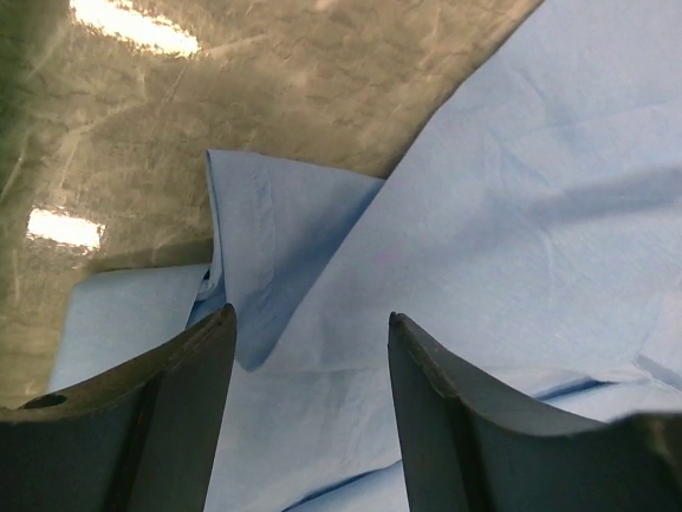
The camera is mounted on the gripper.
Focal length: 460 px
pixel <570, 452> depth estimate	4.4 centimeters
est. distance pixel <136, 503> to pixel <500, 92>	20.5 centimeters
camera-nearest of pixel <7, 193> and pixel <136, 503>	pixel <136, 503>
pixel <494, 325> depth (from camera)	22.4 centimeters
